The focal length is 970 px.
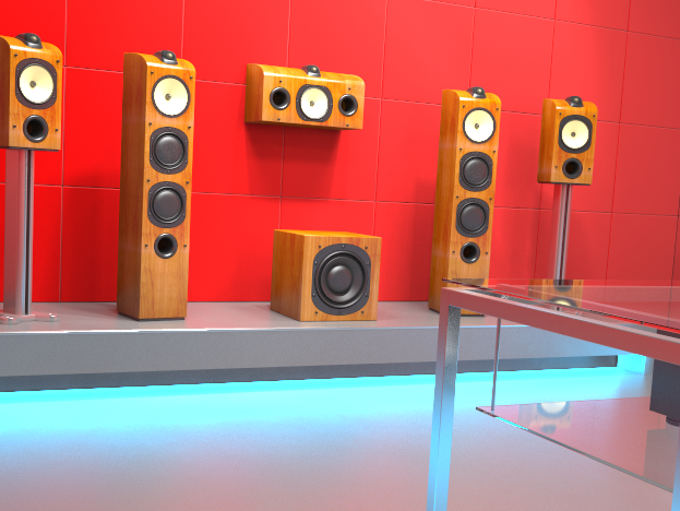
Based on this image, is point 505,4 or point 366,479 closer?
point 366,479

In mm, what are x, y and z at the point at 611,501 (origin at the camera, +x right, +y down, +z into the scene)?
(751, 680, 2636)

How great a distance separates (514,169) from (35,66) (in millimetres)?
2581

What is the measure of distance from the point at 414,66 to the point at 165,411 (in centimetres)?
228

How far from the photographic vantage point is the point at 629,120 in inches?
214

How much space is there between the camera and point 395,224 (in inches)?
191

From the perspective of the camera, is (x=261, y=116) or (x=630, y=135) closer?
(x=261, y=116)

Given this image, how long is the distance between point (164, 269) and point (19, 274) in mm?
540

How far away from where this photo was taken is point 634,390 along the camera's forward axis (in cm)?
422

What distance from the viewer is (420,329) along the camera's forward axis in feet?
13.3

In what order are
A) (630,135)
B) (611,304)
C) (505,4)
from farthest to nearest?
1. (630,135)
2. (505,4)
3. (611,304)

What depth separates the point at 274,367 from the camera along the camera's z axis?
4007 millimetres

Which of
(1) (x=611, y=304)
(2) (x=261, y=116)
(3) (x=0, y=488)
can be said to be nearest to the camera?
(1) (x=611, y=304)

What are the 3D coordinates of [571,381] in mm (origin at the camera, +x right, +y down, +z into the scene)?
(1046, 570, 4339)

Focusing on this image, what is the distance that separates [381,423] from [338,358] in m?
0.57

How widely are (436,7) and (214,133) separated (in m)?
1.32

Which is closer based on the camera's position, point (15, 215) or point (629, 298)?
point (629, 298)

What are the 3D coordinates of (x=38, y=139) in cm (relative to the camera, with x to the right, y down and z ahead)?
(-110, -42, 358)

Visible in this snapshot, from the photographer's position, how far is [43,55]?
11.7 feet

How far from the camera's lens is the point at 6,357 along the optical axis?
336 centimetres

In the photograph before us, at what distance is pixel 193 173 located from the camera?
173 inches

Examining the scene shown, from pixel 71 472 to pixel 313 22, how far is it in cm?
263

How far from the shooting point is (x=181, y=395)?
365 cm
